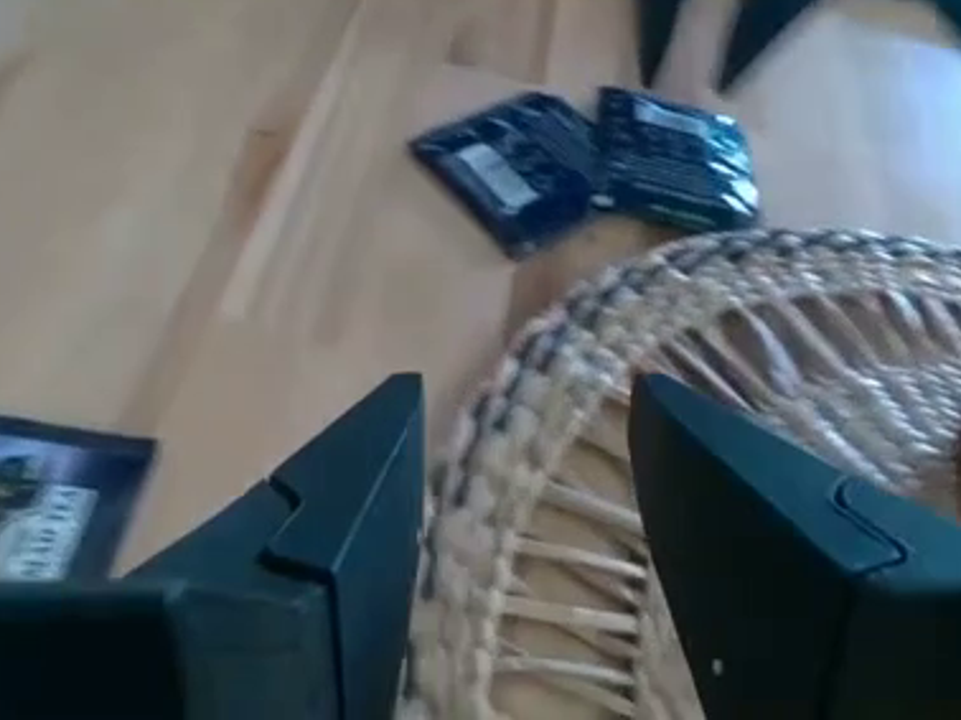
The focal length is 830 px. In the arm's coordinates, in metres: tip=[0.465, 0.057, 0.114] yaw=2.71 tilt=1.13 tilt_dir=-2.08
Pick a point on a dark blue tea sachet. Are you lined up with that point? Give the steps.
Dark blue tea sachet: pixel (677, 161)
Spot straight below the gripper: (426, 682)
Error right in the picture ≈ 0.093 m
Error up in the picture ≈ 0.195 m
Picture right, in the arm's axes = (cos(yaw), sin(yaw)) = (cos(2.71), sin(2.71)) = (-0.908, 0.418)
Picture up, in the arm's axes = (-sin(yaw), cos(yaw)) = (-0.418, -0.908)
Move = error right * picture right + error up * picture up = 0.093 * (-0.908, 0.418) + 0.195 * (-0.418, -0.908) = (-0.166, -0.138) m
Goal = tip + move = (0.465, 0.057) + (-0.166, -0.138) = (0.299, -0.081) m
Length of the move = sqrt((-0.166)^2 + (-0.138)^2) = 0.216 m
Lined up (within 0.02 m)? 0.216 >= 0.02, so no
